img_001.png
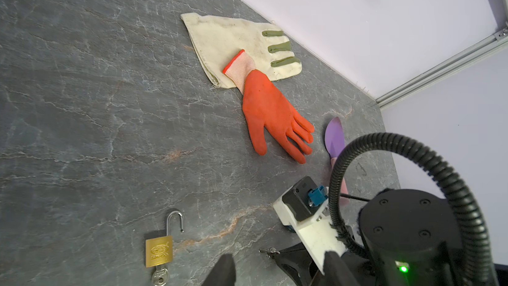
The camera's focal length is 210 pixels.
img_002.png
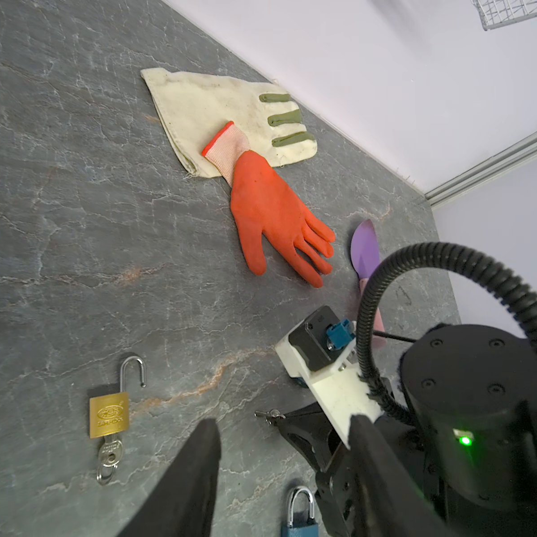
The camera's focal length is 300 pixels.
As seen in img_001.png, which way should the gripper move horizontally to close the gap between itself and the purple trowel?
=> Right
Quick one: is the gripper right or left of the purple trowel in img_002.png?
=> Left
